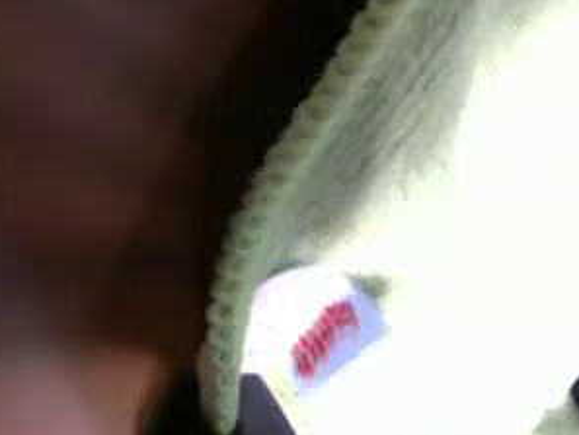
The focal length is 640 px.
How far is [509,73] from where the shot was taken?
0.369 ft

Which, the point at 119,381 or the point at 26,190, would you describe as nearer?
the point at 26,190

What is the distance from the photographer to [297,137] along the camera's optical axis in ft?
0.274

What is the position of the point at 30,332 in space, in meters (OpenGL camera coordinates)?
(-0.033, -0.015, -0.078)

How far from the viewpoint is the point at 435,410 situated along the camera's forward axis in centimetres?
19.9

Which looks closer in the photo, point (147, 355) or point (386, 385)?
point (147, 355)

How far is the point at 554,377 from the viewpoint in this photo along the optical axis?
0.270m

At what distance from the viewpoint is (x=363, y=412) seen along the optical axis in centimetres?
16.1

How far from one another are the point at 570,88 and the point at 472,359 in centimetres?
9.3

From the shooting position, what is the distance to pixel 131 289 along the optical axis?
86 millimetres

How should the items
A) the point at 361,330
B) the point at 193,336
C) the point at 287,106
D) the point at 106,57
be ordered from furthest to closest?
the point at 361,330 > the point at 193,336 > the point at 287,106 > the point at 106,57

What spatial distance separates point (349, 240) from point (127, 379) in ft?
0.143

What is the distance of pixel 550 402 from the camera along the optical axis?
28.7cm

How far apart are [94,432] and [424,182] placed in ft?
0.232

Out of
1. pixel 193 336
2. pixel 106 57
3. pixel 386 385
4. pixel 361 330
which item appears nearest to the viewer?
pixel 106 57

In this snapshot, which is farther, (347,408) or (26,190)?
(347,408)

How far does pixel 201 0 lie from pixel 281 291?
0.185 ft

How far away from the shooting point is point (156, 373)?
0.345ft

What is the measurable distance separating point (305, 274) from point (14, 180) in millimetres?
57

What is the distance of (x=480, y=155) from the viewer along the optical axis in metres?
0.124

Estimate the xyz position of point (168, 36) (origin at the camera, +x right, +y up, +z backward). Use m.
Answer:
(-0.012, 0.018, -0.062)

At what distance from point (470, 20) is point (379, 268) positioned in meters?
0.050

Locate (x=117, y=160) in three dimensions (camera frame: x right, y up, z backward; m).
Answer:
(-0.019, 0.006, -0.069)
